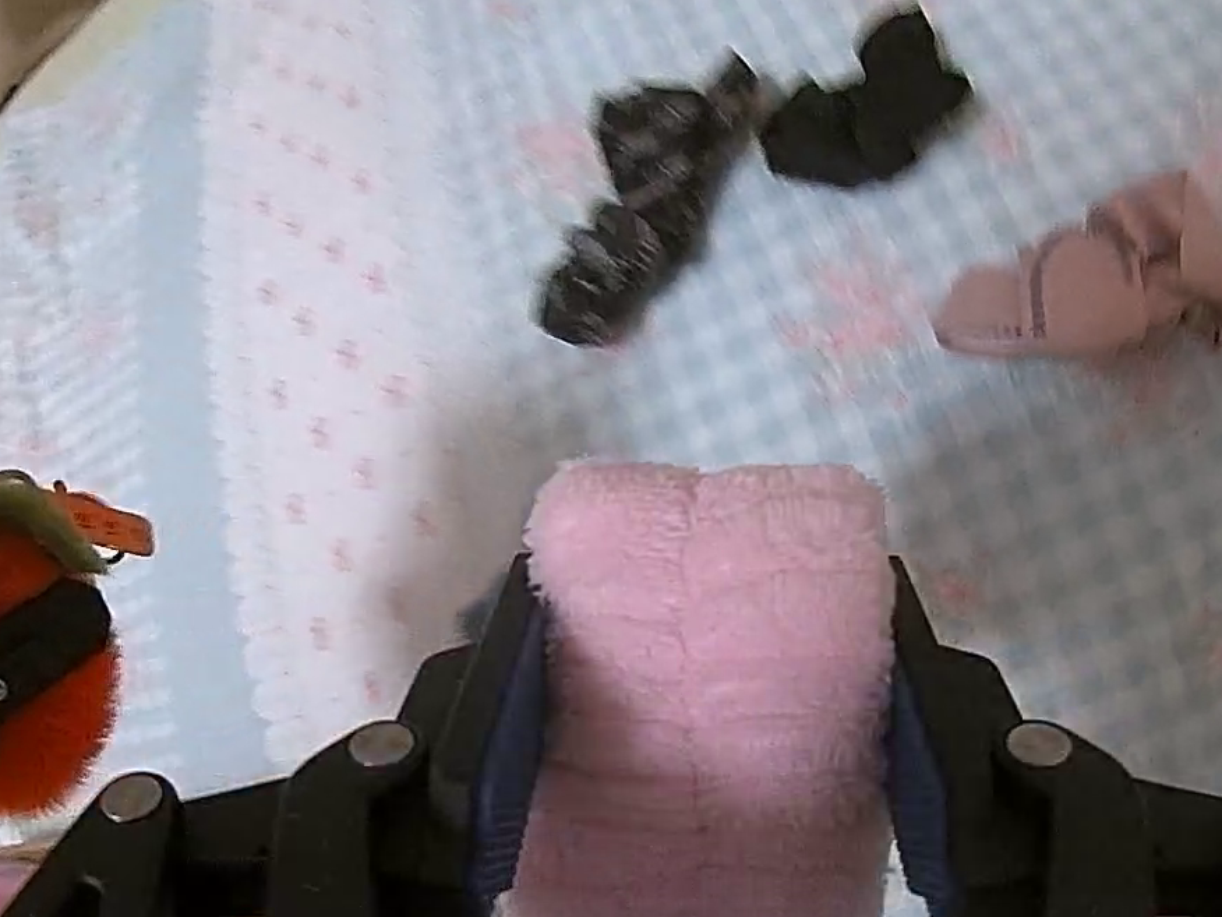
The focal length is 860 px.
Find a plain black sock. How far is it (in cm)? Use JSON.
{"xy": [868, 108], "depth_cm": 30.1}
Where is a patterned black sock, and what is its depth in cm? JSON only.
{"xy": [649, 221], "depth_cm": 31.2}
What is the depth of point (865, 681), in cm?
9.6
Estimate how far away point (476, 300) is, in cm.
36.4
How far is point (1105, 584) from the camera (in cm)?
24.9
